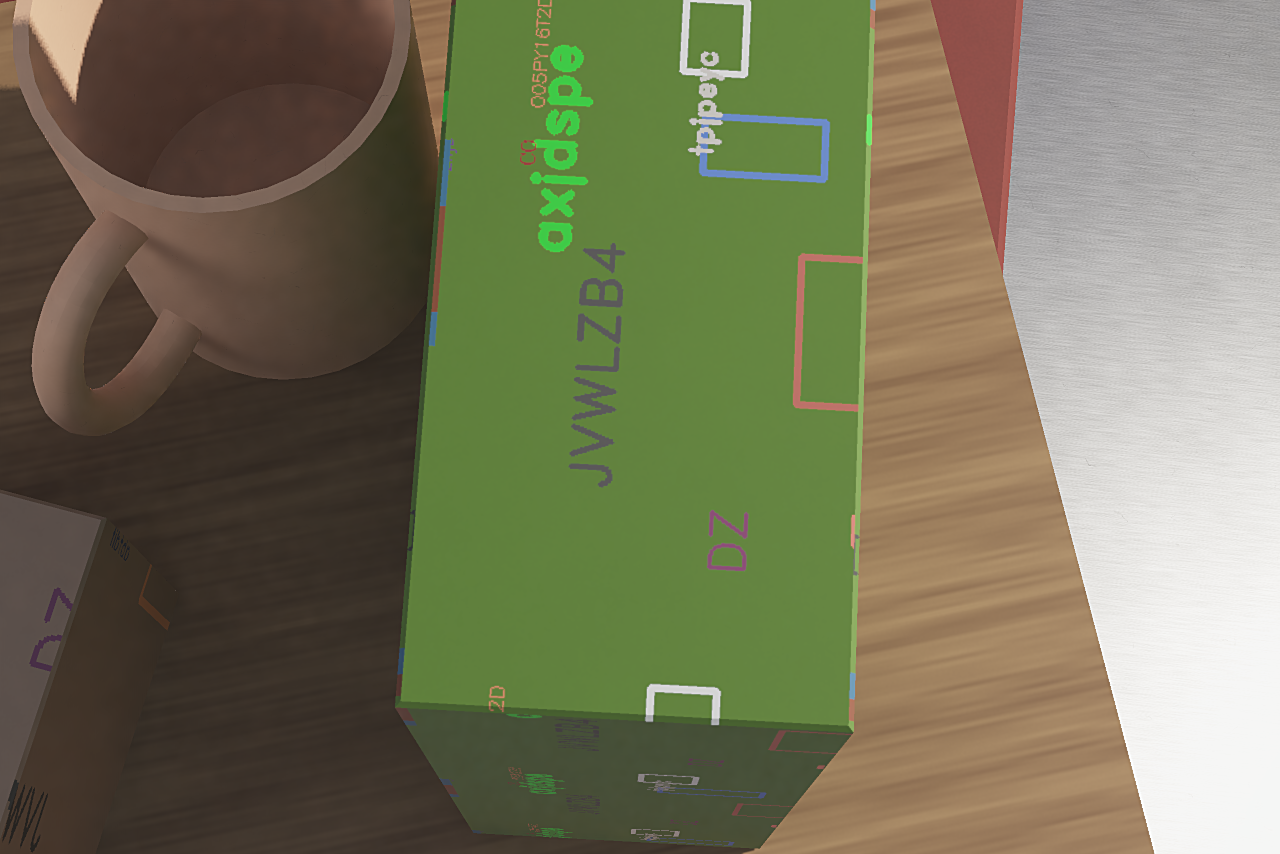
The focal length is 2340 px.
Compare the mug at x=231, y=132 with the box at x=641, y=416: which one is closer to the camera? Answer in a sentence.
The mug at x=231, y=132 and the box at x=641, y=416 differ in depth, and the closer of them is the box.
Please determine whether pixel x=435, y=365 is closer to the camera than pixel x=67, y=442. Yes or no?
Yes
From the camera's point of view, is pixel x=9, y=608 or pixel x=428, y=491 farther away? Answer in a sentence.
Of pixel x=428, y=491 and pixel x=9, y=608, the one with the larger depth is pixel x=9, y=608.
Check: pixel x=224, y=310 nearer than 30 centimetres to camera? Yes or no?
No
